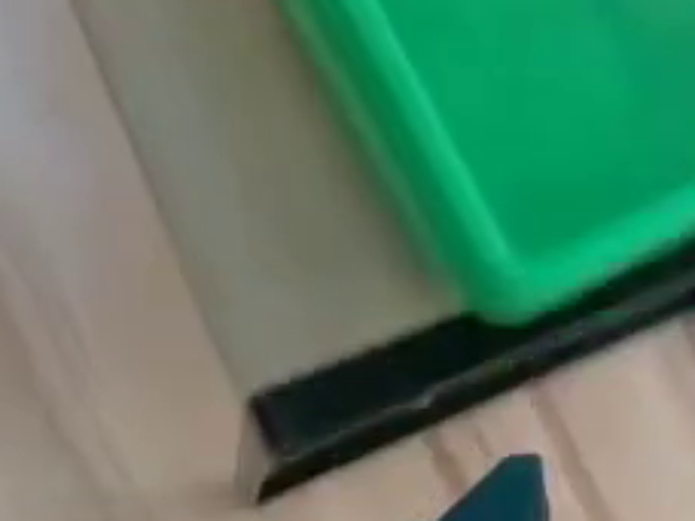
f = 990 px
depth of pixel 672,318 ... 38 cm
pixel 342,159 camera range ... 38 cm
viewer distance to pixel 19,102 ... 37 cm
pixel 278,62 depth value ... 39 cm
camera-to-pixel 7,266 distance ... 35 cm
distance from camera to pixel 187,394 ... 35 cm
